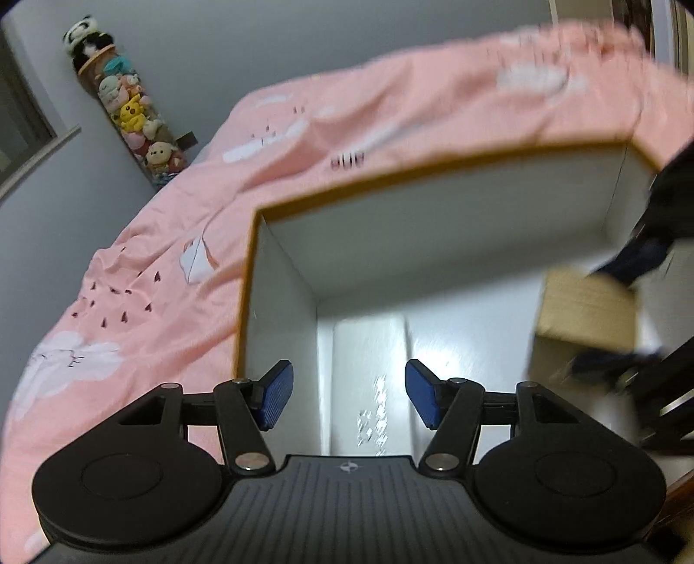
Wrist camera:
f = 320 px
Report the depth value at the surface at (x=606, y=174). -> 18.8cm
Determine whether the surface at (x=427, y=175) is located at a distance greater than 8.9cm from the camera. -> yes
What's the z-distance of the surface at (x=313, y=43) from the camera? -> 135.9cm
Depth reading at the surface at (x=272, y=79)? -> 148.9cm
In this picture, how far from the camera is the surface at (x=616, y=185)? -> 19.4cm
